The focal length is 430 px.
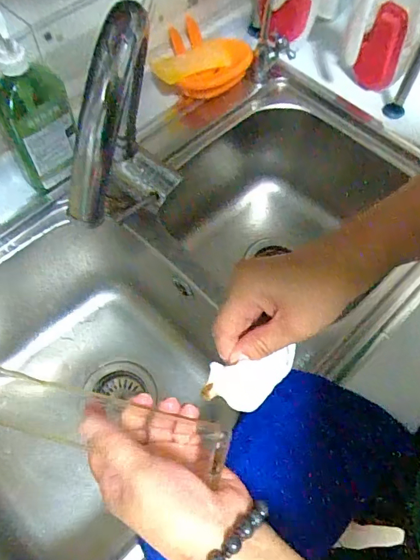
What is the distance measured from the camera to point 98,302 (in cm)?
70.0

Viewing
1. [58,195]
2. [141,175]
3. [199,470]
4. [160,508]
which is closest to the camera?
[160,508]

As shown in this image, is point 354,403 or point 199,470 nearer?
point 199,470

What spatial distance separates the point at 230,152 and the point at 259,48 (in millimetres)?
166

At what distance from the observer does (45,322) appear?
66.5cm

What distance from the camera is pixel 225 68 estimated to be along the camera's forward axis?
644 mm

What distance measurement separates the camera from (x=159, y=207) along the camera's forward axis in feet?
1.672

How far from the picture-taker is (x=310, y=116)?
703mm

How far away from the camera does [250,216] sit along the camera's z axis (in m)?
0.780

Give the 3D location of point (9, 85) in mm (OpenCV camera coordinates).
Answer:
(-206, -200, 443)

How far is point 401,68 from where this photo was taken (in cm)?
61.1

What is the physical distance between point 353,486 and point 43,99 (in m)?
0.501

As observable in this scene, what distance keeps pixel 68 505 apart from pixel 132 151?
1.549 feet

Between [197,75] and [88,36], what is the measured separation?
0.551ft

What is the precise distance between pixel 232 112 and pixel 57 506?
1.989 feet

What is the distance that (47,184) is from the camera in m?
0.548

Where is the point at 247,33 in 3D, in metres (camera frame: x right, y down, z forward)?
(0.063, -0.421, 0.750)

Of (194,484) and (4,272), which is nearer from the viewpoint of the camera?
(194,484)

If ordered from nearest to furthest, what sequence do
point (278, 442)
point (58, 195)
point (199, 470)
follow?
point (199, 470) < point (278, 442) < point (58, 195)

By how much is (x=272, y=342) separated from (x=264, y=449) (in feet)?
0.529

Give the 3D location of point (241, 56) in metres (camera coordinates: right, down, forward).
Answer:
(0.047, -0.338, 0.664)

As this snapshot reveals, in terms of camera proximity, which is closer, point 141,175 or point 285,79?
point 141,175

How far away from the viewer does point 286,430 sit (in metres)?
0.424
